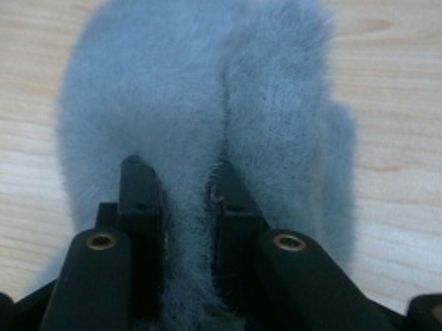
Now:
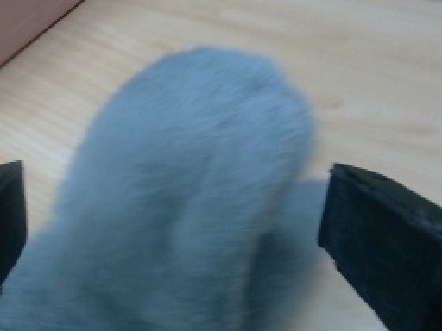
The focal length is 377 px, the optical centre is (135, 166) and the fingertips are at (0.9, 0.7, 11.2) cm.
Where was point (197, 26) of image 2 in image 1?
out of view
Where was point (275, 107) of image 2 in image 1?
[285, 7]
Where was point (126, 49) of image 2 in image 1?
[41, 22]
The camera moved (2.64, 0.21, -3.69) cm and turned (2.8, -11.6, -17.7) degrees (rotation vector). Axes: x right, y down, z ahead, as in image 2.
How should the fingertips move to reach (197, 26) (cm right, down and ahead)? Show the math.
In image 1: out of view, so can't triangulate
Estimated depth: about 30.3 cm
Right of the camera = (x - centre x) * depth / focal length = (197 - 135) * 30.3 / 377 = 5.0 cm
Down from the camera = (y - centre y) * depth / focal length = (26 - 166) * 30.3 / 377 = -11.3 cm
Offset = (right, down, depth) - fingertips = (5.0, -11.3, 30.3) - (0.9, 0.7, 11.2) = (4.1, -12.0, 19.1) cm
Is that point where the fingertips would close? no
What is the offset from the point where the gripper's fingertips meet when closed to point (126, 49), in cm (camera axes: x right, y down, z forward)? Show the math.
In image 1: (41, 22)
Lens distortion: small
With the camera's turn undone = (41, 22) rotated by (-2.8, 11.6, 17.7) degrees = (162, 35)
Disparity in x = 162 - 126 = 36 px
Pixels from centre = 162 - 135 = 27 px
Depth = (focal length * move right - pixels from centre * move ahead) / disparity = (377 * 2.64 - 27 * (-3.69)) / 36 = (995.28 - (-99.63)) / 36 = 1094.91 / 36 = 30.4 cm
Right of the camera = (x - centre x) * depth / focal length = (126 - 135) * 30.4 / 377 = -0.7 cm
Down from the camera = (y - centre y) * depth / focal length = (49 - 166) * 30.4 / 377 = -9.4 cm
Offset = (right, down, depth) - fingertips = (-0.7, -9.4, 30.4) - (0.9, 0.7, 11.2) = (-1.6, -10.1, 19.2) cm
Is that point where the fingertips would close? no
